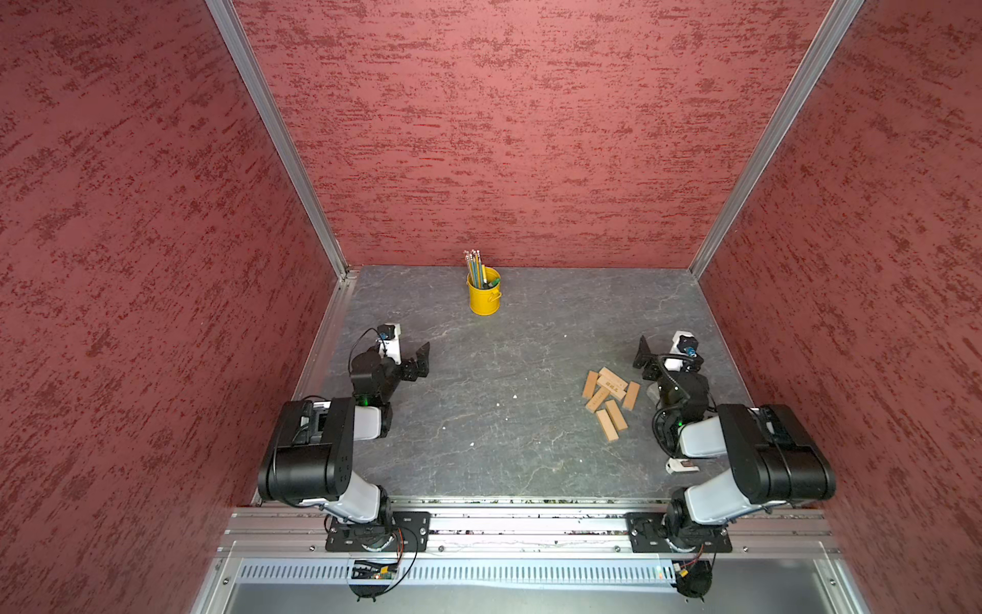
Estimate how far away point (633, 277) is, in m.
1.23
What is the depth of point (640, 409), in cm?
93.2
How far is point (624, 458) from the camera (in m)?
0.86
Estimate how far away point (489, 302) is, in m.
1.07
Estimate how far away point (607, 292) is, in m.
1.18
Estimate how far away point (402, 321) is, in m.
1.10
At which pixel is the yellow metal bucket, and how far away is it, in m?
(484, 301), 1.063 m
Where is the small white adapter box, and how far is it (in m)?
(673, 465), 0.823 m
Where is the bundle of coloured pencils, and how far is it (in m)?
(478, 275), 1.053 m
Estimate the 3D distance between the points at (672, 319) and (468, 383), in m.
0.64
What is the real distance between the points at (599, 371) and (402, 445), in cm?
52.9
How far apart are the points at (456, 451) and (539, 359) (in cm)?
32.4
